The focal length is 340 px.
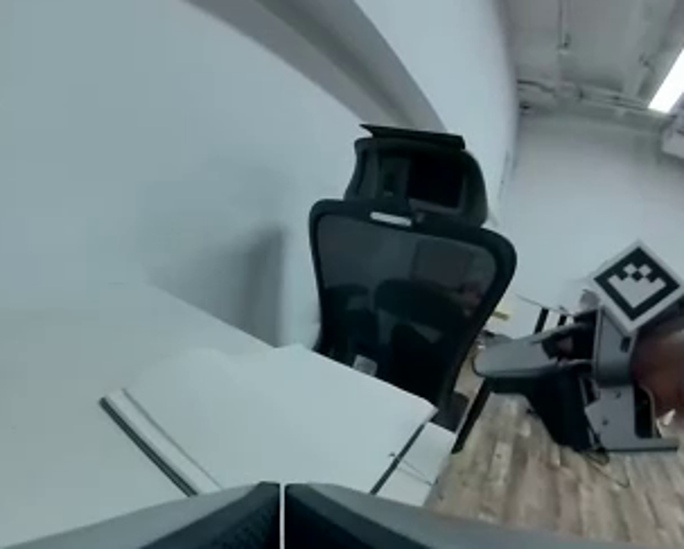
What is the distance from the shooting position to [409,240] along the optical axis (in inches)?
30.31

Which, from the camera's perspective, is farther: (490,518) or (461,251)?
(490,518)

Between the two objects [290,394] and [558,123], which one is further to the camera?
[558,123]

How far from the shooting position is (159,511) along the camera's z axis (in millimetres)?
69

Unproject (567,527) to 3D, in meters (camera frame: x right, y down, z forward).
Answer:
(1.054, 1.063, 1.165)

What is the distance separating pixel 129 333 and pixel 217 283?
1.354ft

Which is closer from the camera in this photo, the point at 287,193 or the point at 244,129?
the point at 244,129

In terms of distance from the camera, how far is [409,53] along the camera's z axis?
1.062 meters

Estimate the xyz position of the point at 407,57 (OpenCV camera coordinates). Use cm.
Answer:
(22.9, -70.7, 104.9)

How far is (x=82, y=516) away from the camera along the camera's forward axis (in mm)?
126

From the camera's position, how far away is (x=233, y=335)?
1.518 feet

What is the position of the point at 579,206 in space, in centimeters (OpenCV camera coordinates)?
(296.0, -89.2, 397.0)

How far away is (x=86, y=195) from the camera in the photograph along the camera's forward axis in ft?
1.553

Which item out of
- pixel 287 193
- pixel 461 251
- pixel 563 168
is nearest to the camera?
pixel 461 251

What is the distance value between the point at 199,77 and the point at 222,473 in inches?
28.07

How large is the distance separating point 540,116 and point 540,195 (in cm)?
107.7

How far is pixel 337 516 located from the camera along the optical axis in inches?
3.03

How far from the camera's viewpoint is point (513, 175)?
4.331 meters

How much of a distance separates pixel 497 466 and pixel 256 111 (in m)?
1.848

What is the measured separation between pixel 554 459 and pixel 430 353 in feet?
5.369

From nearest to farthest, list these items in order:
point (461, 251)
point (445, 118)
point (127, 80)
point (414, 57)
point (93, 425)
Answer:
1. point (93, 425)
2. point (127, 80)
3. point (461, 251)
4. point (414, 57)
5. point (445, 118)

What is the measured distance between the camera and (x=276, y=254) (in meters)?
0.954

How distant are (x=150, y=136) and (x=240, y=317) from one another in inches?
19.95
